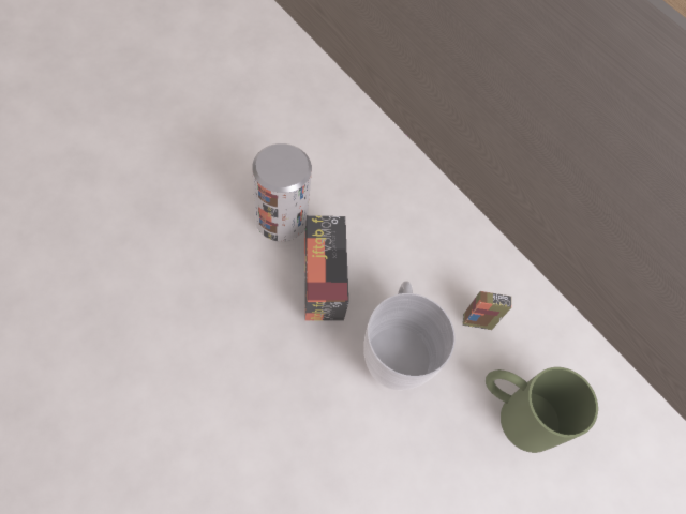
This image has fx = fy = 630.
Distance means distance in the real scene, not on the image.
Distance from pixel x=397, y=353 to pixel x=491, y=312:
11.9 cm
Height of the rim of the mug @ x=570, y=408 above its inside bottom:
9.0 cm
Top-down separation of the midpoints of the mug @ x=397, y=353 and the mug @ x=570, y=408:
16.5 cm
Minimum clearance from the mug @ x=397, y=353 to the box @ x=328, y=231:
3.1 cm
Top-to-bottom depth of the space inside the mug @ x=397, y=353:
8.1 cm
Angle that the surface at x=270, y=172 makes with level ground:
0°
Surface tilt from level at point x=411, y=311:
85°
